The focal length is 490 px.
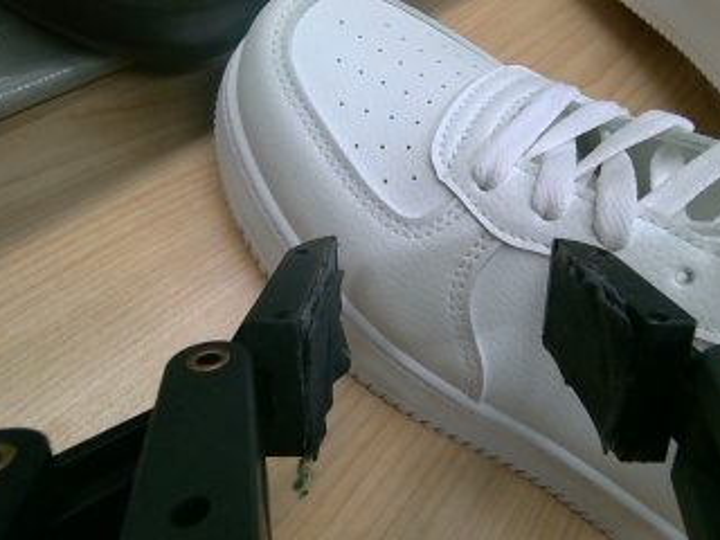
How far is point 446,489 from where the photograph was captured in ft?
0.49

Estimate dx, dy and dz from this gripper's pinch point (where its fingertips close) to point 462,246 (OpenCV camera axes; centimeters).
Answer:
(0.7, -0.8, 0.9)

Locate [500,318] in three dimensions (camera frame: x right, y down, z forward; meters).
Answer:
(0.035, 0.012, 0.120)

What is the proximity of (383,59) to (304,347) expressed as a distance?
0.10m

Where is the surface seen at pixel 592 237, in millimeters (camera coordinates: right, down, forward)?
(54, -8, 109)

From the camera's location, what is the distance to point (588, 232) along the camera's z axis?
0.11 m

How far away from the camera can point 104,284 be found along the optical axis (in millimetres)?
151

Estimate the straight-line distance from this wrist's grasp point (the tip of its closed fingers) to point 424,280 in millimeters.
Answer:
13

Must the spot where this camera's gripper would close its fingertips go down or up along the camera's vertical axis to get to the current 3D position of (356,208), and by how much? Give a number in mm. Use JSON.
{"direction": "up", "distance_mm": 18}

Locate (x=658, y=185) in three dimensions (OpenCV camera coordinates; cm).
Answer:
(7.3, -2.1, 11.4)

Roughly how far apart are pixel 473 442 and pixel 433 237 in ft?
0.23

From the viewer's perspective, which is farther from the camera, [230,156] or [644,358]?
[230,156]

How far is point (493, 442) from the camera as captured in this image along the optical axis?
14.3 centimetres

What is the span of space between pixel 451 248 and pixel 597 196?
3.6cm

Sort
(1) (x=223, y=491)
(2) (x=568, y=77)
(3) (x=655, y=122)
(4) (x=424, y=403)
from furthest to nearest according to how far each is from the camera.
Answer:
(2) (x=568, y=77) → (4) (x=424, y=403) → (3) (x=655, y=122) → (1) (x=223, y=491)

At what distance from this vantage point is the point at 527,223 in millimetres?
114

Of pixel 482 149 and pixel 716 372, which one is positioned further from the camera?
pixel 482 149

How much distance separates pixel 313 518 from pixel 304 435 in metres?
0.08

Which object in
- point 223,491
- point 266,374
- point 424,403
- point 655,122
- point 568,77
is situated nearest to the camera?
point 223,491

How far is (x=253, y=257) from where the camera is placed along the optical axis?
0.546ft

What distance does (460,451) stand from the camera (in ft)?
0.52

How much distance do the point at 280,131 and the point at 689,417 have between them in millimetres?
114

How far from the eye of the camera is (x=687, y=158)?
115mm

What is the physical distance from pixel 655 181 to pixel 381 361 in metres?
0.09

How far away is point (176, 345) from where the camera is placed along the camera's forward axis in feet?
0.49

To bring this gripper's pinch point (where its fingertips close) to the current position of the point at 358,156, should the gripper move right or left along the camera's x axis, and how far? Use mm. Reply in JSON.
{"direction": "left", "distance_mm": 18}

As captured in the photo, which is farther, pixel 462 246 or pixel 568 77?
pixel 568 77
